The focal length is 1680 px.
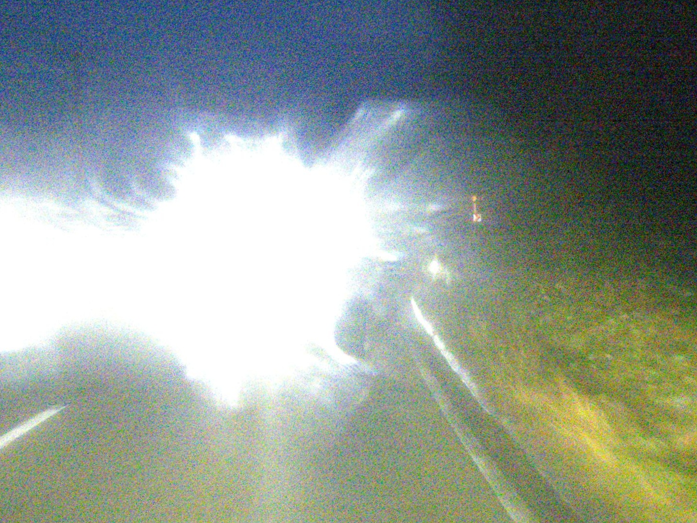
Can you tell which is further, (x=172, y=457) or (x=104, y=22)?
(x=104, y=22)

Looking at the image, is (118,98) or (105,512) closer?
(105,512)

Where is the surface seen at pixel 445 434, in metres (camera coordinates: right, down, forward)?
(0.75, 1.31, 12.86)

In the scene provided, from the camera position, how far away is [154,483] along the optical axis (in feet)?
34.3

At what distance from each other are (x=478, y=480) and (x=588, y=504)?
118 cm

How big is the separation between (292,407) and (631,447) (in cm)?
557

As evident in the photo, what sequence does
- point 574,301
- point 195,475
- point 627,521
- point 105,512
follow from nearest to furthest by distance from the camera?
1. point 627,521
2. point 105,512
3. point 195,475
4. point 574,301

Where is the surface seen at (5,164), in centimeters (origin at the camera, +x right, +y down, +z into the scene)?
(-685, -193, 3348)

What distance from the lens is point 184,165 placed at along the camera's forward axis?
201ft

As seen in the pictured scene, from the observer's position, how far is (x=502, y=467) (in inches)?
439

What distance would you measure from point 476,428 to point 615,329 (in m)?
4.85

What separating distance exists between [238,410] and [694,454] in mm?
5525

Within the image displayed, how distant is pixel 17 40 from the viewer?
1311 inches

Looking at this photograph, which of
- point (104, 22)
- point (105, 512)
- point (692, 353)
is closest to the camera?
point (105, 512)

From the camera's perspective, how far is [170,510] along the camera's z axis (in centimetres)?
927

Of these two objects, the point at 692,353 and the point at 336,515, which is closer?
the point at 336,515

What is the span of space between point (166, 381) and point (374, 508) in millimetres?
7982

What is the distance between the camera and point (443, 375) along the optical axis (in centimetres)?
1892

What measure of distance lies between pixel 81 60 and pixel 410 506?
25.1 m

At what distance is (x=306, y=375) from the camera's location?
1848 cm

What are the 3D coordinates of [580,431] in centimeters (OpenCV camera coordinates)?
(149, 109, 1085)

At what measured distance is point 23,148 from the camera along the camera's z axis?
110 ft

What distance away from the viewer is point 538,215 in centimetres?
3497
